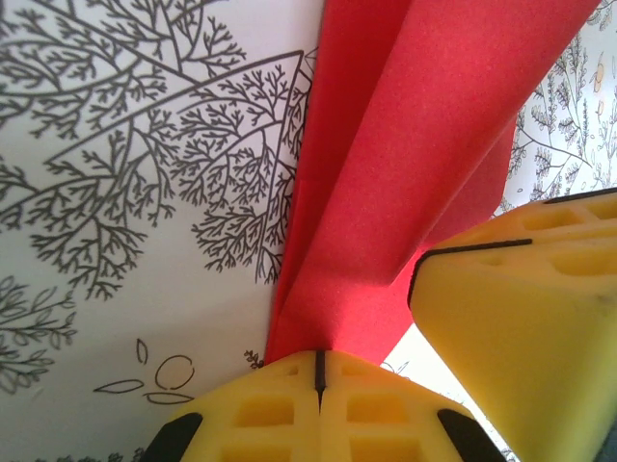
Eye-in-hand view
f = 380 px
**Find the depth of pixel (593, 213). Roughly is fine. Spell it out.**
Eight centimetres.

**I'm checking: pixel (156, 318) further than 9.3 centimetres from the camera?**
No.

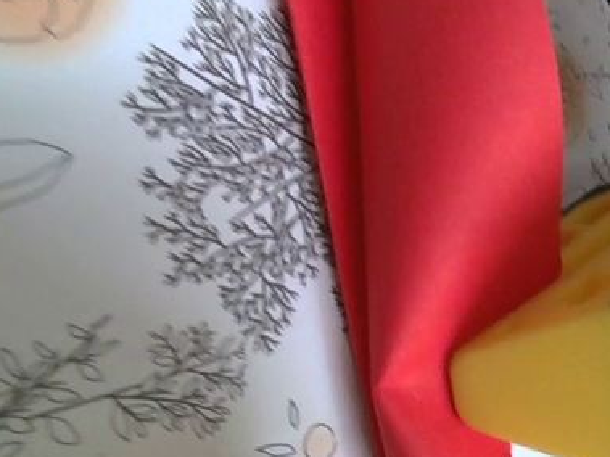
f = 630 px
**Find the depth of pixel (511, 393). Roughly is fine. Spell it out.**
Eleven centimetres.

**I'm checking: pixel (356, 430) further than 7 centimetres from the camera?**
Yes.

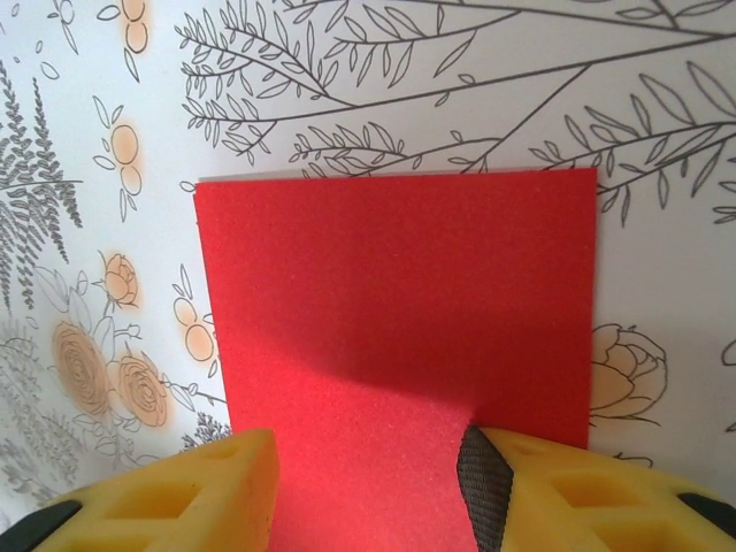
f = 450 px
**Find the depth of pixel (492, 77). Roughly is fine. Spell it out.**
Seven centimetres.

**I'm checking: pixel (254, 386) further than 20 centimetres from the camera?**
No.

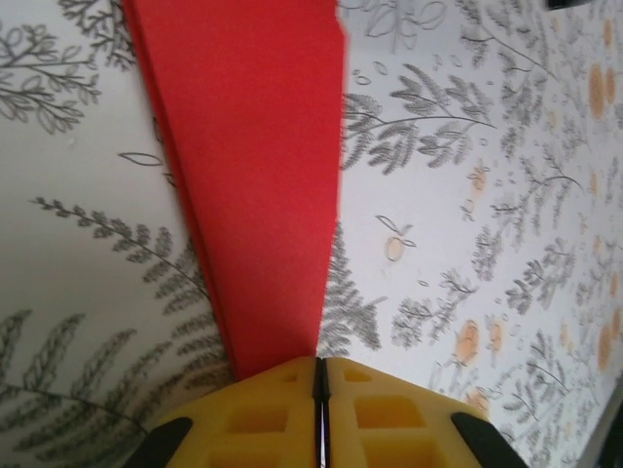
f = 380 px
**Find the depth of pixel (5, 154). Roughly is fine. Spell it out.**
Six centimetres.

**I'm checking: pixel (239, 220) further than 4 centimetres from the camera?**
Yes.

